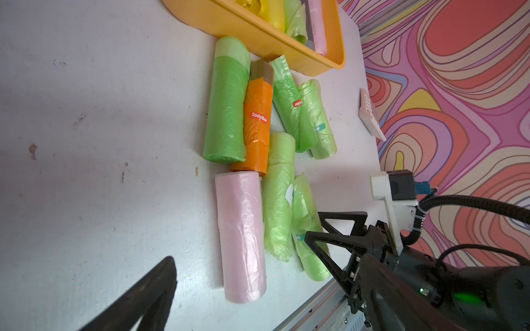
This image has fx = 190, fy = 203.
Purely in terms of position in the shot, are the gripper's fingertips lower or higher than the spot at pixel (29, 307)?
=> In the shot, the gripper's fingertips appear higher than the spot at pixel (29, 307).
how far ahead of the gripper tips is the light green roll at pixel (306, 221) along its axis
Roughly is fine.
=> 15 centimetres from the fingertips.
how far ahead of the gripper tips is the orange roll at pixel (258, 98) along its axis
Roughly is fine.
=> 19 centimetres from the fingertips.
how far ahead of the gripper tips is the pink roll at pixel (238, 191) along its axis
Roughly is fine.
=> 11 centimetres from the fingertips.
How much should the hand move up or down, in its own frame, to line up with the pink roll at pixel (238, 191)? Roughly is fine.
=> For the arm to point straight at the pink roll at pixel (238, 191), its up/down shift in the gripper frame is 3 centimetres down.
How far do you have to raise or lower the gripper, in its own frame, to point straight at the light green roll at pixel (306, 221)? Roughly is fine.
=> It's 11 centimetres down.
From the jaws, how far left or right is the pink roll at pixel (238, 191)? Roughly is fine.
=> It's 3 centimetres left.
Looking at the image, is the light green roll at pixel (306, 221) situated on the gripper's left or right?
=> I'm going with right.
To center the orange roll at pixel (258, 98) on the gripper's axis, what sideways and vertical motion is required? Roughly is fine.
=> Move the gripper 1 centimetre left and 5 centimetres up.
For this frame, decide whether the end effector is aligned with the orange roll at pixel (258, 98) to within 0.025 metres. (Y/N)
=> N
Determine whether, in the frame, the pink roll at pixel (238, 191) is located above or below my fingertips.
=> The pink roll at pixel (238, 191) appears above the fingertips in the frame.
